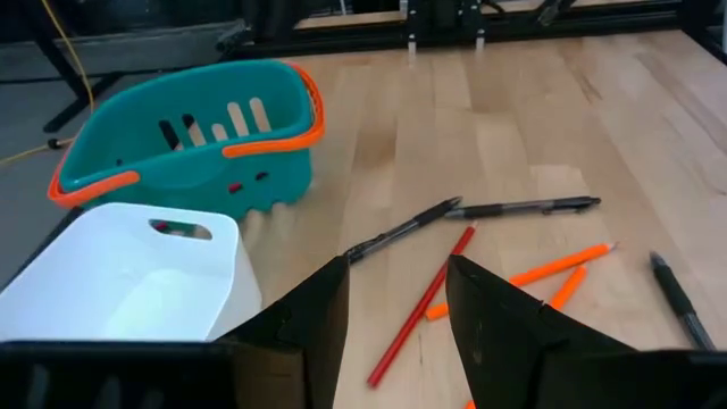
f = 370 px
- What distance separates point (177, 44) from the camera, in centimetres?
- Roughly 291.2 cm
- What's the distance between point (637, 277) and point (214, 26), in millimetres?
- Roughly 3590 mm
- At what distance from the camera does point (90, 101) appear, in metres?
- Roughly 2.391 m
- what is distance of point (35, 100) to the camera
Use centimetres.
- Roughly 253.6 cm
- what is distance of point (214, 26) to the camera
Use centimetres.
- Roughly 311.5 cm
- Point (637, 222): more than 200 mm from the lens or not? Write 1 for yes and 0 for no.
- 1
